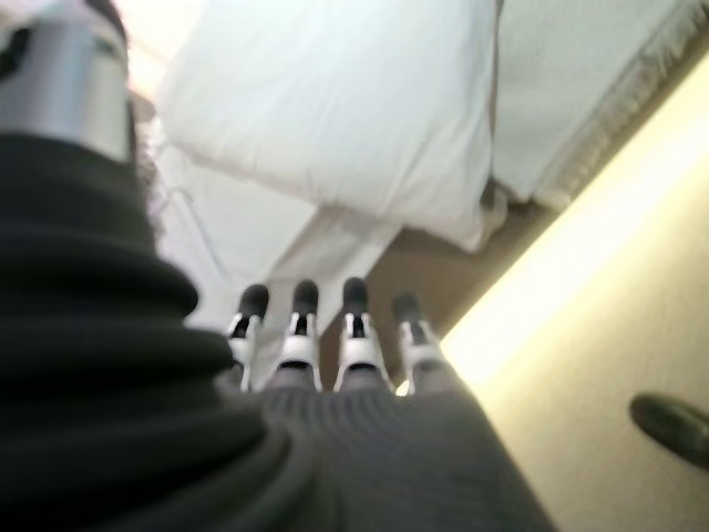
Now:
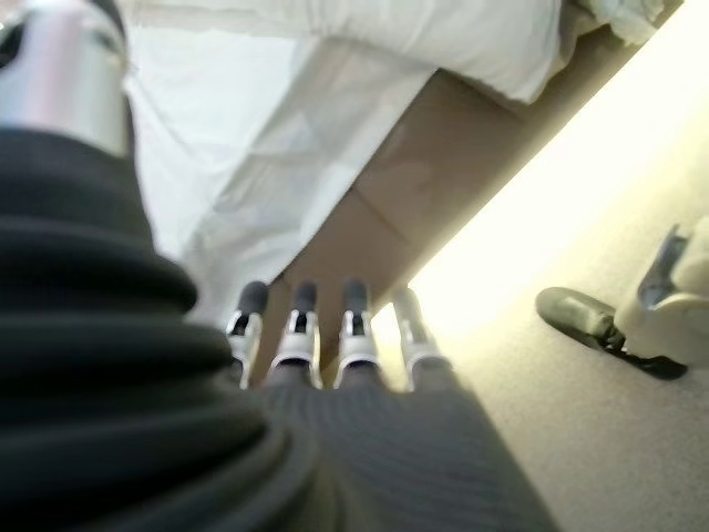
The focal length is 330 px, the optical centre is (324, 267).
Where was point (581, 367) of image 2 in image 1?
[554, 466]
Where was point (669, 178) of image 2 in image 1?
[612, 300]
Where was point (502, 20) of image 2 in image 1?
[438, 211]
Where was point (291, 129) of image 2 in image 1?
[301, 260]
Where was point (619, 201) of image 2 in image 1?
[572, 317]
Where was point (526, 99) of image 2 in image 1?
[474, 250]
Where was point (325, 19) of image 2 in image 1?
[321, 194]
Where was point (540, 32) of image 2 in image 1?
[466, 217]
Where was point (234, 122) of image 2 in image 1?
[259, 255]
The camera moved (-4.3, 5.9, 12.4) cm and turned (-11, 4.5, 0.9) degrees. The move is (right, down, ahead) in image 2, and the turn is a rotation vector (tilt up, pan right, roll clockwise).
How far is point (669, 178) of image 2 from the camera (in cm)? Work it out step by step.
Match in image 1: (612, 300)
Lens distortion: too large to triangulate
Depth by eye ~ 42.2 cm
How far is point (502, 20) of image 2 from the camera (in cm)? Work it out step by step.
Match in image 1: (438, 211)
Lens distortion: small
Corrected for the turn = (438, 211) rotated by (11, -4.5, -0.9) degrees = (413, 143)
Parallax in y = 143 - 20 = 123 px
Pixels from centre = 143 - 267 = -124 px
Depth = (focal length * move down - pixels from centre * move ahead) / parallax = (330 * 5.9 - (-124) * 12.4) / 123 = (1947 - (-1537.6)) / 123 = 3484.6 / 123 = 28.3 cm
